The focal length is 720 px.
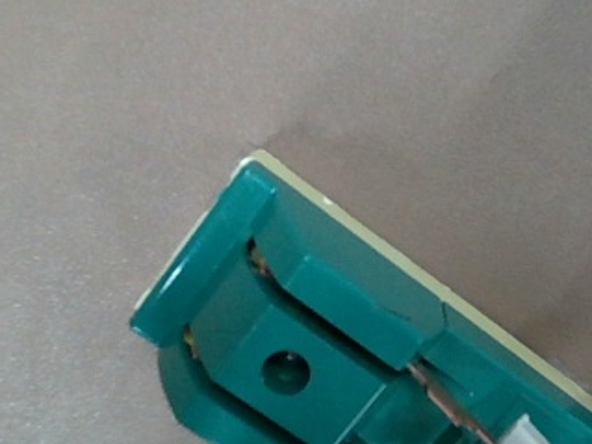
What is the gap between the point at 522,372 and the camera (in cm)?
14.9

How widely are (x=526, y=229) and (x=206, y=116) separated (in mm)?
80

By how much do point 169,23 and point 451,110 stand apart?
66mm

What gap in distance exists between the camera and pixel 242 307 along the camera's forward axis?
0.439 feet

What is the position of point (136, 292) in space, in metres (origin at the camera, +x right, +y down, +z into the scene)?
(-0.037, 0.017, 0.179)

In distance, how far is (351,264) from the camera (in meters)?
0.136

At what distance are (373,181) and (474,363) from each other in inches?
1.96

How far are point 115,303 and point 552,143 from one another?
11.1cm

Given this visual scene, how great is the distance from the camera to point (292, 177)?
16.6 centimetres

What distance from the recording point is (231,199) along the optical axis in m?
0.149

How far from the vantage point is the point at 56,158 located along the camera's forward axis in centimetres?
17.4

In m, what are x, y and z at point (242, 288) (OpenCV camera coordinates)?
(-0.010, 0.013, 0.137)

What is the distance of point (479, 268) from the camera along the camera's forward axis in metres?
0.171

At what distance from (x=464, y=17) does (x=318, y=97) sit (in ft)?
0.124

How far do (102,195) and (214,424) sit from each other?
0.066 meters

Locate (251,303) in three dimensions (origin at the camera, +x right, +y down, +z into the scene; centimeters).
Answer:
(-0.8, 1.5, 13.2)

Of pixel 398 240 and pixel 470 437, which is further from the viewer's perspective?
pixel 398 240

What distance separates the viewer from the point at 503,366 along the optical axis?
0.144 m

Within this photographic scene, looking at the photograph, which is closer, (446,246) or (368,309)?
(368,309)

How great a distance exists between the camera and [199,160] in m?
0.171

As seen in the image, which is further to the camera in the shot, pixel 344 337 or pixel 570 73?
pixel 570 73
